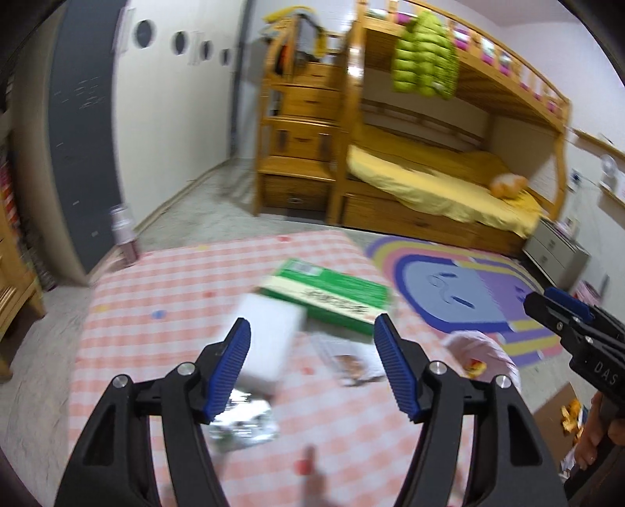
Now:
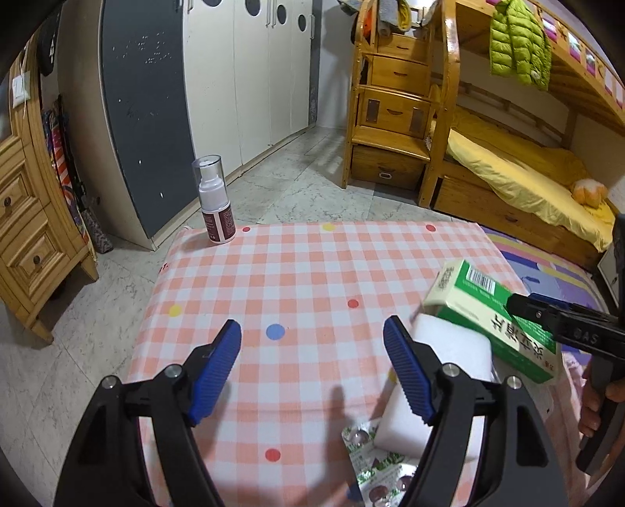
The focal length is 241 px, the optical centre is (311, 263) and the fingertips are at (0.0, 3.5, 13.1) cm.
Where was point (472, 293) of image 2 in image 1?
[293, 278]
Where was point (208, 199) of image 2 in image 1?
[118, 235]
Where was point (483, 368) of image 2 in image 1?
[287, 325]
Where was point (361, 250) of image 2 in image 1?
[222, 261]
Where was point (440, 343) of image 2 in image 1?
[251, 312]
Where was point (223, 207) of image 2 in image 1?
[130, 239]
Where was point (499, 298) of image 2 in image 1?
[324, 279]
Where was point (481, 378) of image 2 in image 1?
[282, 332]
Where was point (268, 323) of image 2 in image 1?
[153, 310]
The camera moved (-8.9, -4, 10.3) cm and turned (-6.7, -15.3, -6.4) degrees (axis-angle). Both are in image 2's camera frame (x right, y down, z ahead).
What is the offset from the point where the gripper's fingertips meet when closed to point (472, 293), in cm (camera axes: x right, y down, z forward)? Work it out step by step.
In image 1: (293, 278)
Lens distortion: too large to triangulate
Estimated depth ≈ 17.2 cm
Right of the camera ≈ 13.7 cm
Down from the camera ≈ 2.6 cm
Offset = (right, down, depth) − fingertips = (13.7, 2.6, 17.2) − (0.0, 3.5, 13.1) = (13.7, -0.9, 4.1) cm
Would the fingertips close on that exact spot? no
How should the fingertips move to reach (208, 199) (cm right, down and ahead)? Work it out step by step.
In image 1: (118, 235)
Lens distortion: too large to triangulate
Estimated depth ≈ 22.0 cm
Right of the camera ≈ -10.4 cm
Down from the camera ≈ -6.4 cm
Offset = (right, down, depth) − fingertips = (-10.4, -6.4, 22.0) − (0.0, 3.5, 13.1) = (-10.4, -9.9, 8.9) cm
Would the fingertips close on that exact spot? no
